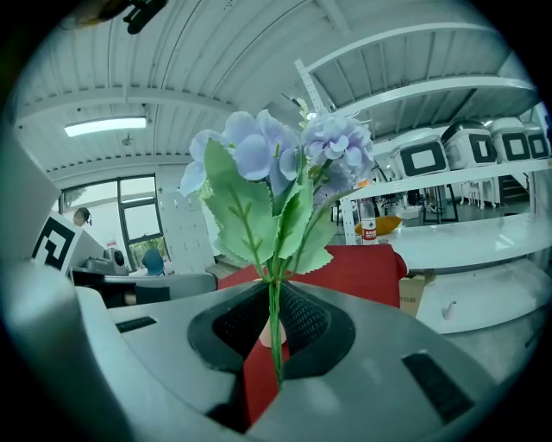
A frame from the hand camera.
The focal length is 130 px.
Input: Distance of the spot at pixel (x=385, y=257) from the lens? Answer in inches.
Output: 15.0
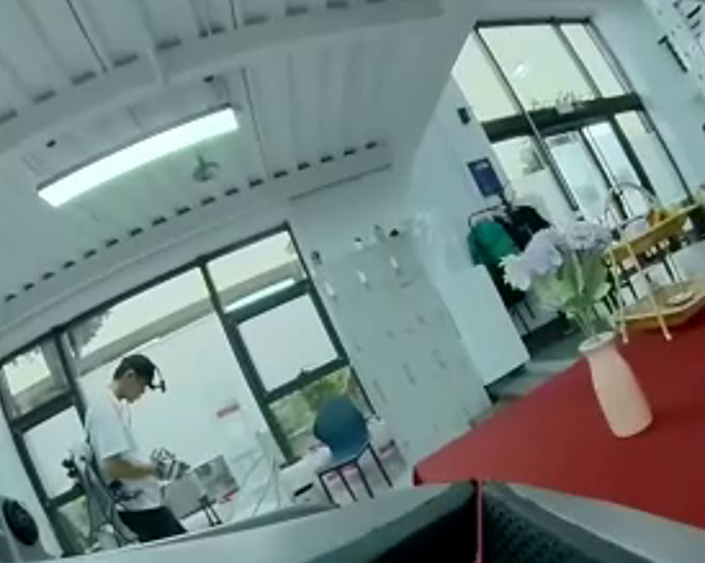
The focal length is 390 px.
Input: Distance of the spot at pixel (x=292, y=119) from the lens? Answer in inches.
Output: 120.7
